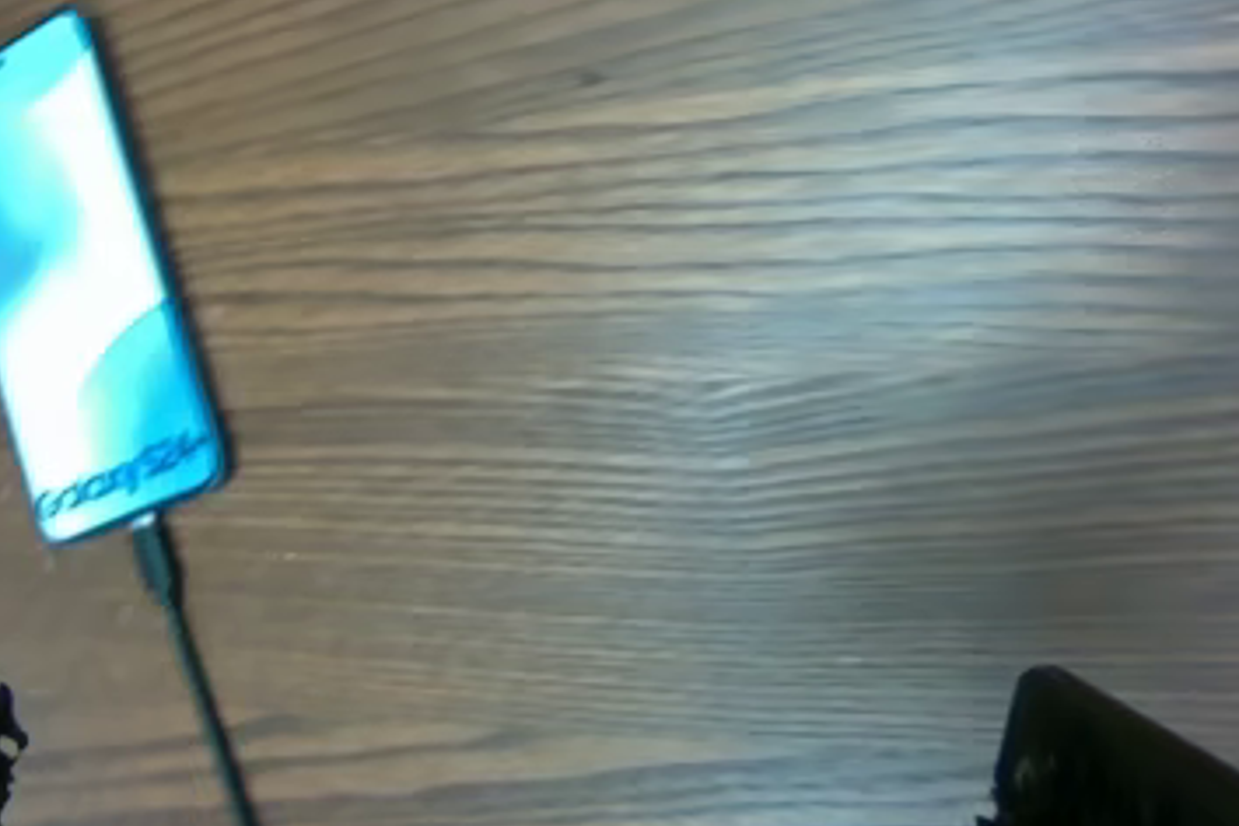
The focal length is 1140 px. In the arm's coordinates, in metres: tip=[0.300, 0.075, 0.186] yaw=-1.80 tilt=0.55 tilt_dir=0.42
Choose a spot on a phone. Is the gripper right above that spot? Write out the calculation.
Phone: at (92, 358)
Where the gripper would land: (798, 453)
Error right in the picture ≈ -0.213 m
Error up in the picture ≈ 0.018 m
Picture right, in the arm's axes = (cos(yaw), sin(yaw)) = (cos(-1.80), sin(-1.80)) = (-0.227, -0.974)
Picture up, in the arm's axes = (-sin(yaw), cos(yaw)) = (0.974, -0.227)
Move = error right * picture right + error up * picture up = -0.213 * (-0.227, -0.974) + 0.018 * (0.974, -0.227) = (0.066, 0.203) m
Goal = tip + move = (0.300, 0.075) + (0.066, 0.203) = (0.366, 0.278) m
Length of the move = sqrt(0.066^2 + 0.203^2) = 0.213 m
Lined up (within 0.02 m)? 0.213 >= 0.02, so no
